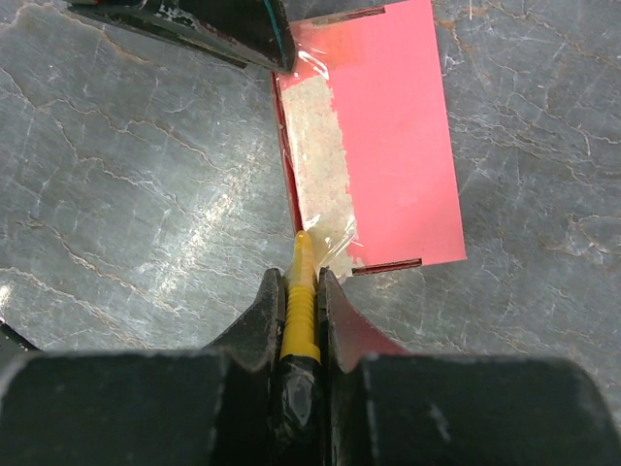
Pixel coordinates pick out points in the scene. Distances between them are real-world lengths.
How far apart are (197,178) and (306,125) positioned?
70 mm

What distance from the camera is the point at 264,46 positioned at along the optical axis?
0.535 feet

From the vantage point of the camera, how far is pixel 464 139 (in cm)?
20.6

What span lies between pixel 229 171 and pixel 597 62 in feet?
0.674

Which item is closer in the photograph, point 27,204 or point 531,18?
point 531,18

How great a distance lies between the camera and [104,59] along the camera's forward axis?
0.217 metres

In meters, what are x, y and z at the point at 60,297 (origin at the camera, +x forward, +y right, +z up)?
(0.232, -0.153, -0.039)

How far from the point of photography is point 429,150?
0.197m

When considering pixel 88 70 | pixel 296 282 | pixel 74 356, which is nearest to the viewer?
pixel 74 356

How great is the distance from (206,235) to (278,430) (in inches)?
6.37

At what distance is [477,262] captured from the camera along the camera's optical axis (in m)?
0.211

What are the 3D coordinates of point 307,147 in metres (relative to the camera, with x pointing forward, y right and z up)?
(0.202, -0.001, 0.046)

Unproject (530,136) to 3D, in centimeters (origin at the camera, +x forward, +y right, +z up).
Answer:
(20.3, 12.0, 5.2)

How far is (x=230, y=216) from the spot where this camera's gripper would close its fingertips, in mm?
87

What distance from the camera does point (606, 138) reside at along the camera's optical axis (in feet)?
0.657

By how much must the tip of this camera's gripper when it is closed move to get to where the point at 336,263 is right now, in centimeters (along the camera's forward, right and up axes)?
(5.6, 1.7, 0.2)

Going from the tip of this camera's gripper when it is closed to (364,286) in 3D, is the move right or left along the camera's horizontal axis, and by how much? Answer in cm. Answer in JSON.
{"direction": "right", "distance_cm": 3.4}

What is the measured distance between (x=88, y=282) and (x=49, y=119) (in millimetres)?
99

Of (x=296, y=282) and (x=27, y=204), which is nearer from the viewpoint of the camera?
(x=296, y=282)

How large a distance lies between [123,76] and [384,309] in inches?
7.93

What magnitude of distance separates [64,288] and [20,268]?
31 millimetres

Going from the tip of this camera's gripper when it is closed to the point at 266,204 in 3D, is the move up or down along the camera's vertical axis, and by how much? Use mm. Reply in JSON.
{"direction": "up", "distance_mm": 35}

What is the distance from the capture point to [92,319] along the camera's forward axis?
23.1 cm

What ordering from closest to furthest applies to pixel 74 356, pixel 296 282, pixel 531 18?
pixel 74 356 < pixel 296 282 < pixel 531 18

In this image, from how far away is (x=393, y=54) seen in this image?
194 mm

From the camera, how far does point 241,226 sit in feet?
0.719
